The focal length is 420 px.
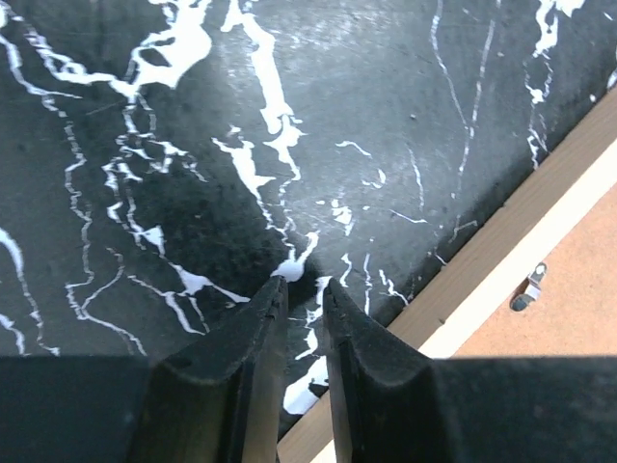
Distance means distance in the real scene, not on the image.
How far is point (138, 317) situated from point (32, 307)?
31mm

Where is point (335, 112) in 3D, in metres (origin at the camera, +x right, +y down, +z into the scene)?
(0.009, -0.039, 0.136)

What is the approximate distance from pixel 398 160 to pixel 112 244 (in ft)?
0.324

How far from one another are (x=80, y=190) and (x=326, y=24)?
0.088 meters

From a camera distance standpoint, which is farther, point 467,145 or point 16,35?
point 467,145

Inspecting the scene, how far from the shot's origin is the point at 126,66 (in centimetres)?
11.5

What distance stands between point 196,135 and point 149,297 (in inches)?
2.17

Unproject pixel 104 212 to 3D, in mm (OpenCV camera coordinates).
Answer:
(-61, -6, 125)

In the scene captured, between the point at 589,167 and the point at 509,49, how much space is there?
2.04 inches

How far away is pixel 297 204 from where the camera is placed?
14.2cm

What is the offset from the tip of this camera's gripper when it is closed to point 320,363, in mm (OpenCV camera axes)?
(7, 33, 16)

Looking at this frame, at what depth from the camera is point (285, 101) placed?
13.0 cm

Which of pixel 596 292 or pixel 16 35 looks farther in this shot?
pixel 596 292

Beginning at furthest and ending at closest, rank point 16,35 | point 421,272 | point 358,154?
point 421,272 → point 358,154 → point 16,35

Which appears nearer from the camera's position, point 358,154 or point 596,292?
point 358,154

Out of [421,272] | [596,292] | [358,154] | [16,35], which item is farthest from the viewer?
[596,292]

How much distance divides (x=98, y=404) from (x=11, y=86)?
112mm

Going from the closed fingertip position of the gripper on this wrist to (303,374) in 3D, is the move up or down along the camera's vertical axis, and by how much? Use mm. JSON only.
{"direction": "down", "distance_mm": 38}

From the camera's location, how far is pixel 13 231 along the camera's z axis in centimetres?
11.9

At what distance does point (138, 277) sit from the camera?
134 millimetres

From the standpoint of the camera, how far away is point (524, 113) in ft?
0.515

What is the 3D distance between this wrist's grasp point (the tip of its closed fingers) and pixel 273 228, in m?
0.024

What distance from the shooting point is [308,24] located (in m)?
0.125

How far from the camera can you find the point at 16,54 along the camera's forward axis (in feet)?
0.350

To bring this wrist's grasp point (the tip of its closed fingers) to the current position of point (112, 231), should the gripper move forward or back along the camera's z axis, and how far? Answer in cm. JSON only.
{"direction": "back", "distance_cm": 2.2}

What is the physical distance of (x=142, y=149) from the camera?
0.122 m

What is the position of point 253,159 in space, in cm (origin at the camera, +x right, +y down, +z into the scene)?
(-1.8, -2.3, 13.3)
